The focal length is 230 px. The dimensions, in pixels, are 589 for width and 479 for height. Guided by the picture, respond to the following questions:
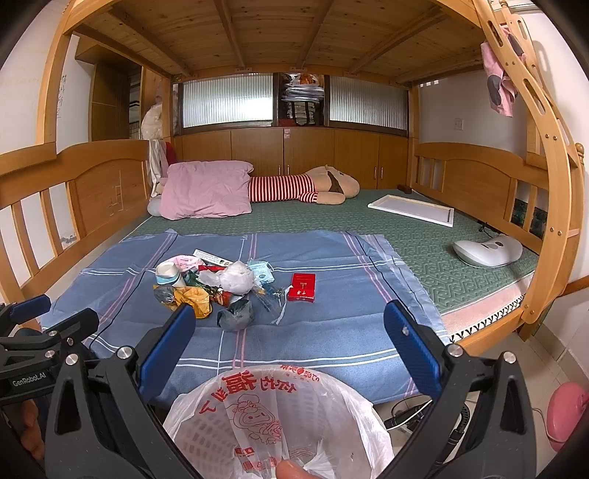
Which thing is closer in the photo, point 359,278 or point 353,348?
point 353,348

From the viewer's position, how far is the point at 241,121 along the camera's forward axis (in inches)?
60.35

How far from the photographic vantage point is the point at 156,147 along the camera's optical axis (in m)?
1.175

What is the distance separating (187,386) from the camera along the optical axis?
300 millimetres

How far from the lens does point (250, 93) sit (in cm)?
145.2

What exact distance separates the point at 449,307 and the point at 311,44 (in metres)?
1.330

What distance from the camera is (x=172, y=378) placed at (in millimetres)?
303

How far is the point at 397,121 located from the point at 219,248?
1.760m

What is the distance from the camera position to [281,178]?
136.2 centimetres

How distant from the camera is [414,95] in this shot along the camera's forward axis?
4.650 ft

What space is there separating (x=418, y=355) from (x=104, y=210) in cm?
112.0

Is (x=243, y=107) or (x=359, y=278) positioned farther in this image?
(x=243, y=107)

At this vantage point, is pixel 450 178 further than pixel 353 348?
Yes

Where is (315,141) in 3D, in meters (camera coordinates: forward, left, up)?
(1.580, -0.175, 0.729)

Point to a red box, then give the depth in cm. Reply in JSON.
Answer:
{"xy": [302, 287], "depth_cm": 52.2}

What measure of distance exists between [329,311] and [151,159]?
1344 millimetres

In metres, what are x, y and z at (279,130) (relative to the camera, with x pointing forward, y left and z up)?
(1.529, 0.090, 0.793)

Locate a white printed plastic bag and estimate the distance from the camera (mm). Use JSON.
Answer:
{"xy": [275, 412], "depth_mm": 289}

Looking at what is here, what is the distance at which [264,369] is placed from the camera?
0.284 m
